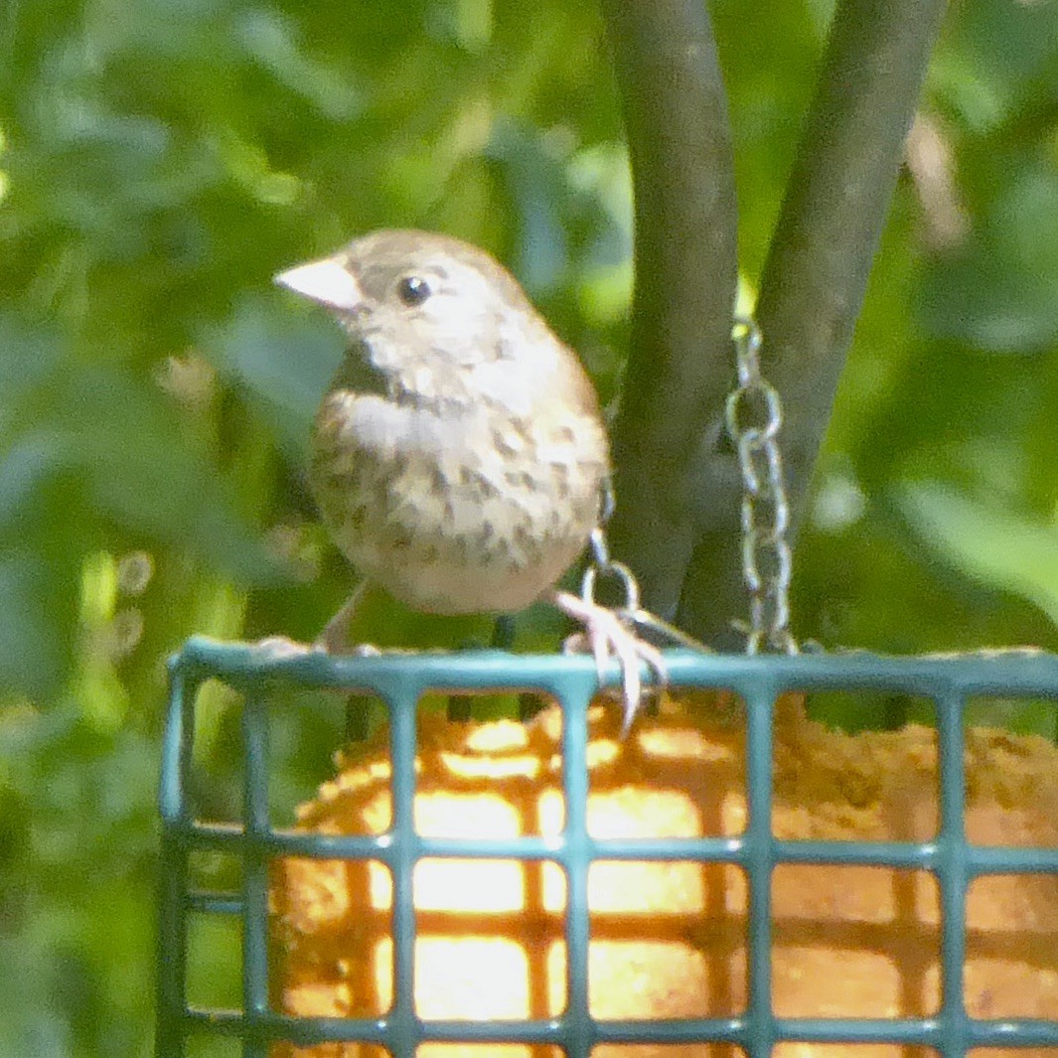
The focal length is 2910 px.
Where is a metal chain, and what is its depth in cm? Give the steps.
Position in the image: (761, 498)
Edge pixels: (745, 316), (777, 650)
Apparent span = sqrt((777 - 745)^2 + (650 - 316)^2) = 336 px
True span ≈ 4.5 cm
Distance = focal length * true span / apparent span = 2910 * 4.5 / 336 = 39.0 cm
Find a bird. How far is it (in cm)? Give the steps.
Position in the image: (457, 440)
Edge pixels: (364, 237), (627, 723)
Apparent span = sqrt((627 - 364)^2 + (723 - 237)^2) = 553 px
True span ≈ 7.8 cm
Distance = focal length * true span / apparent span = 2910 * 7.8 / 553 = 41.0 cm
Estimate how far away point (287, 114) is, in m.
0.532
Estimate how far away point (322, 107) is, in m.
0.531
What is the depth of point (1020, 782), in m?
0.369
